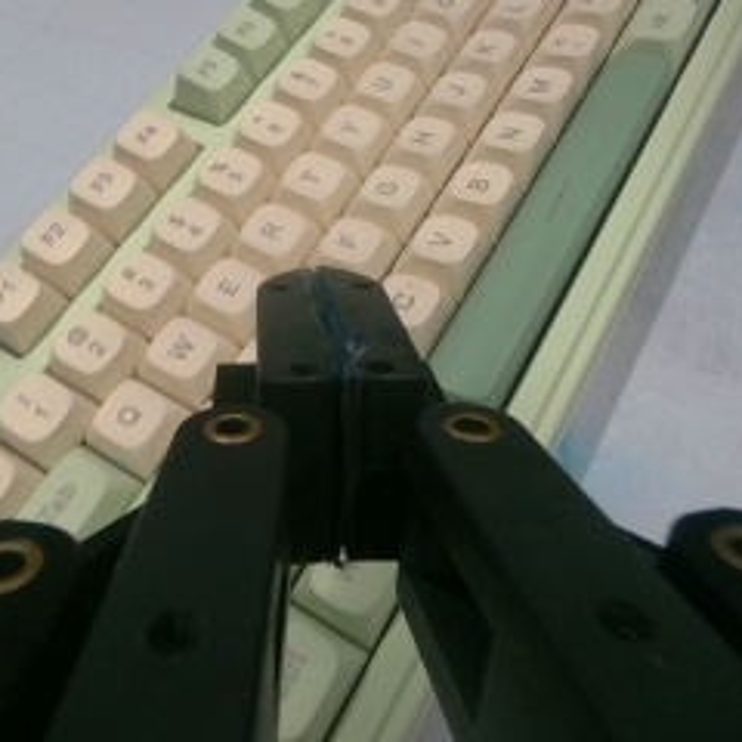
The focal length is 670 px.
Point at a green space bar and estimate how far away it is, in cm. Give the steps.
Position in the image: (502, 316)
Opposite edges: (520, 205), (588, 241)
Span in pixels = √((588 − 520)² + (241 − 205)²) = 77 px
True span ≈ 1.7 cm
Distance = focal length × true span / span in pixels = 670 × 1.7 / 77 = 14.8 cm
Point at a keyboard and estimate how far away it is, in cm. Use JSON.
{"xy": [440, 146], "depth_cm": 16.7}
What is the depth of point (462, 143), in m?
0.172
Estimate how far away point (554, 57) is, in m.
0.177
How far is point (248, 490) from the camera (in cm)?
6.6
